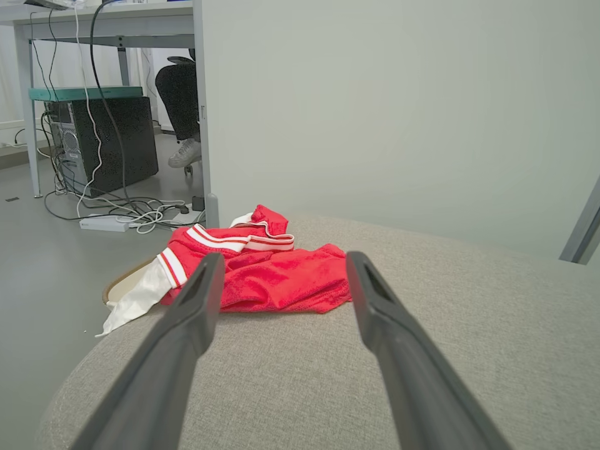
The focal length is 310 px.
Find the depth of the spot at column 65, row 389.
246 millimeters

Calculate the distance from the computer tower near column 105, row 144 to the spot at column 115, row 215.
436 millimeters

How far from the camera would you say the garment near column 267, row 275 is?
328 millimeters

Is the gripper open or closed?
Open.

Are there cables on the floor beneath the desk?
Yes, there are.

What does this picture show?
A red garment with white stripes lies crumpled on a grey upholstered seat in front of a gripper, with a desk, cables and a black computer tower in the background.

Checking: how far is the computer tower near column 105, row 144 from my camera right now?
1517 millimeters

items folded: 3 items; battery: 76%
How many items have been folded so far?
3 items.

